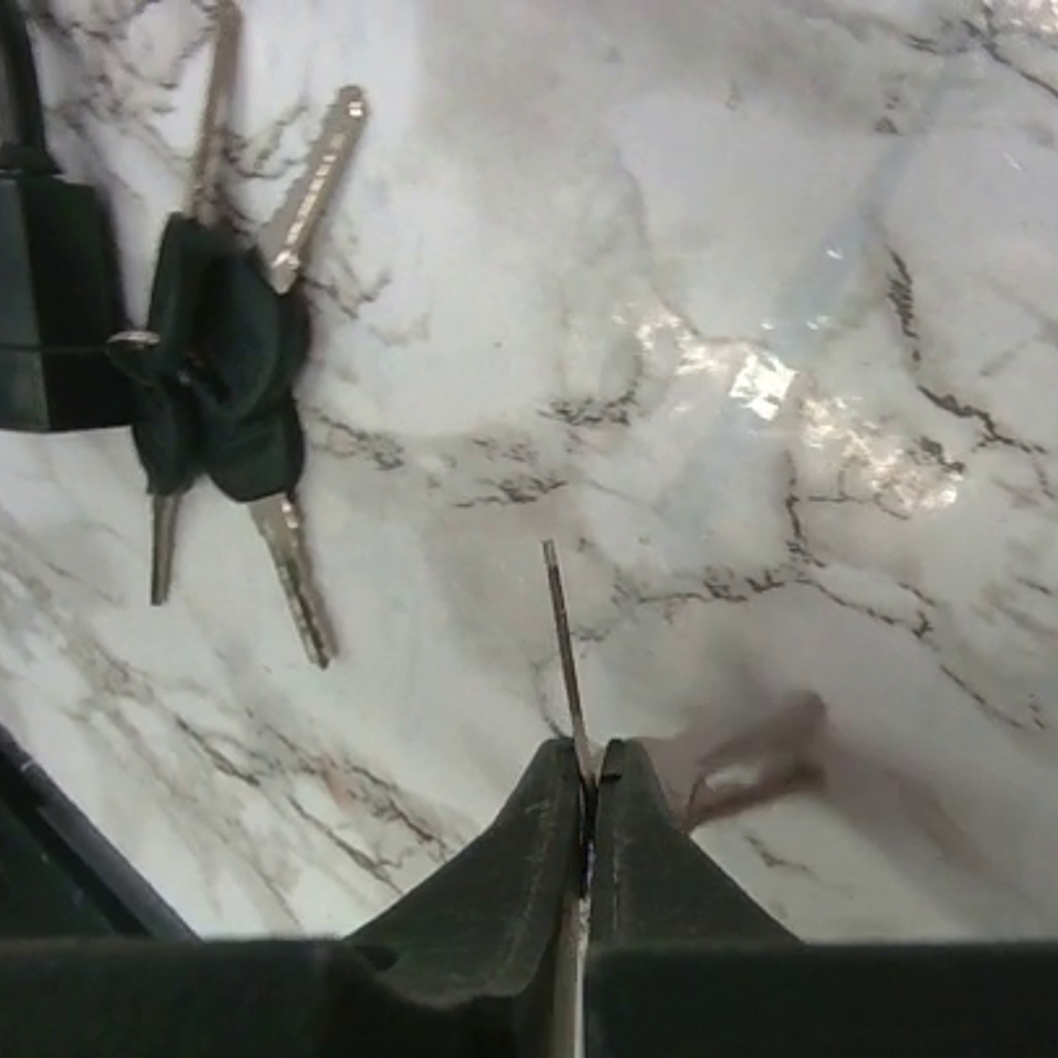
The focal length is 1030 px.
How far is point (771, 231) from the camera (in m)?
0.137
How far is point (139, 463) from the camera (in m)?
0.219
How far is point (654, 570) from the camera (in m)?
0.165
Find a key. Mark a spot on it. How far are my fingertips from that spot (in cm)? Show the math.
Where the fingertips would meet: at (597, 768), depth ≈ 14.9 cm
Key: at (280, 241), depth ≈ 18.1 cm
Forward = object depth - fingertip depth = 18.1 - 14.9 = 3.2 cm
Right of the fingertips ≈ -5.8 cm
Down from the fingertips ≈ -8.9 cm
Total distance = √(forward² + right² + down²) = √(3.2² + (-5.8)² + (-8.9)²) = 11.1 cm
